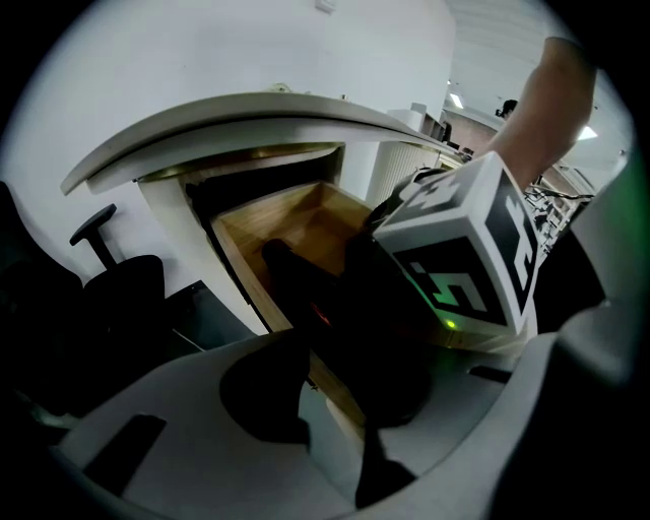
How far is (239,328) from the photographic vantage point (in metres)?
0.824

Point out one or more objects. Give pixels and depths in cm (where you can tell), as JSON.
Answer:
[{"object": "white curved table", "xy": [254, 113]}, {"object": "open wooden drawer", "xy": [306, 219], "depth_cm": 28.5}]

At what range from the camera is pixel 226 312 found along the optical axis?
33.55 inches

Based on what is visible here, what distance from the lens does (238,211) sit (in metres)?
0.200

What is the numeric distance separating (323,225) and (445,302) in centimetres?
23.5

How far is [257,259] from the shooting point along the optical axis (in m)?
0.241

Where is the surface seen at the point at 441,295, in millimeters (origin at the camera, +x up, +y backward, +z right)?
(-29, -98, 89)

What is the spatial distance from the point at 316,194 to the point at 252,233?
0.136 meters

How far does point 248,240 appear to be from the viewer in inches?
9.05

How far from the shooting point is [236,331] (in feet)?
2.667

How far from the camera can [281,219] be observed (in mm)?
255

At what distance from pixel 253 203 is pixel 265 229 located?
47mm

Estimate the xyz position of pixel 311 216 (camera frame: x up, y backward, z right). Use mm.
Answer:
(79, -289, -25)

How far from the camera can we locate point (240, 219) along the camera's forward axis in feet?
0.680
